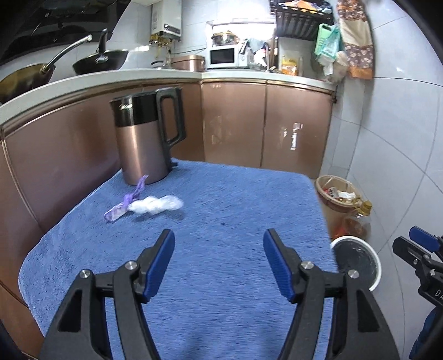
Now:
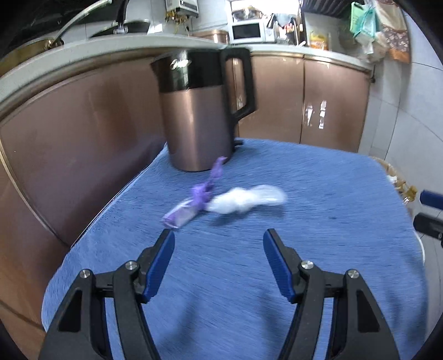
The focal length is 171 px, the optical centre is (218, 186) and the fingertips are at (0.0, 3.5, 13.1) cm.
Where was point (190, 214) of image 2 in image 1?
[121, 213]
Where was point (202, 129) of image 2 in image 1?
[143, 154]
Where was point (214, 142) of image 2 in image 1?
[152, 163]
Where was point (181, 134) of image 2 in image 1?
[129, 157]
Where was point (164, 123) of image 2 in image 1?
[118, 148]
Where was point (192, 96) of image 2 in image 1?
[135, 129]
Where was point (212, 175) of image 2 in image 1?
[137, 187]
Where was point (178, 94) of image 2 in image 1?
[126, 128]
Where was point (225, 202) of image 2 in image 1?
[139, 206]
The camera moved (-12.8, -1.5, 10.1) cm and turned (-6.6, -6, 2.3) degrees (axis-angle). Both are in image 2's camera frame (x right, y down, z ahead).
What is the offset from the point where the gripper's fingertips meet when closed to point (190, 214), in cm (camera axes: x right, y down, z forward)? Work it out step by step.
In image 1: (121, 213)
Lens distortion: too large to triangulate
Depth by eye ≈ 24.0 cm
Right of the camera = (x - centre x) · depth / focal length = (190 - 218) · 24.0 / 171 = -3.9 cm
Down from the camera = (y - centre y) · depth / focal length = (214 - 186) · 24.0 / 171 = 3.9 cm
From the fingertips = (right, down, depth) - fingertips = (-3.9, 3.9, 24.0) - (0.0, 3.5, 13.1) = (-3.9, 0.4, 10.9) cm
Between the fingers? no
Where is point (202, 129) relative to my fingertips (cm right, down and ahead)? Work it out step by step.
In image 1: (143, 154)
Lens distortion: too large to triangulate
Depth by eye ≈ 30.0 cm
Right of the camera ≈ -3.1 cm
Down from the camera ≈ -10.6 cm
From the fingertips = (right, down, depth) - fingertips = (-3.1, -10.6, 30.0) - (0.0, 3.5, 13.1) = (-3.1, -14.1, 16.9) cm
Between the fingers? no
